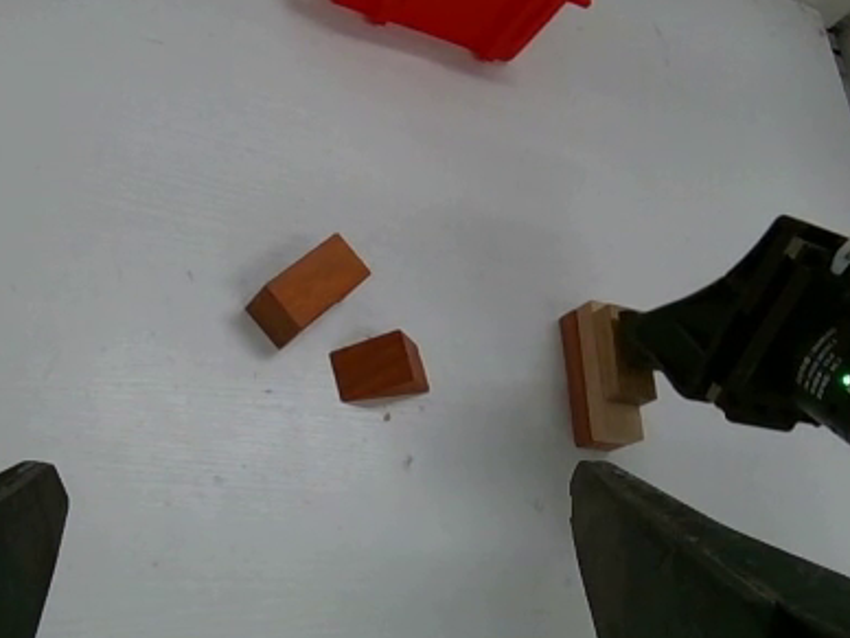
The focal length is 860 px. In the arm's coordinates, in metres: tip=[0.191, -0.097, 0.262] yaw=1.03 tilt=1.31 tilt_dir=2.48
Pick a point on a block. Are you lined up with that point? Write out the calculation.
Block: at (327, 272)
Going straight down, the gripper lands at: (75, 635)
Error right in the image ≈ 0.102 m
Error up in the image ≈ 0.185 m
Image right, in the arm's axes = (cos(yaw), sin(yaw)) = (cos(1.03), sin(1.03)) = (0.515, 0.857)
Image up, in the arm's axes = (-sin(yaw), cos(yaw)) = (-0.857, 0.515)
Move = error right × image right + error up × image up = 0.102 × (0.515, 0.857) + 0.185 × (-0.857, 0.515) = (-0.106, 0.183) m
Target = tip + move = (0.191, -0.097) + (-0.106, 0.183) = (0.085, 0.086) m
Distance to move = √((-0.106)² + 0.183²) = 0.211 m
Lined up (within 0.02 m)? 0.211 ≥ 0.02, so no
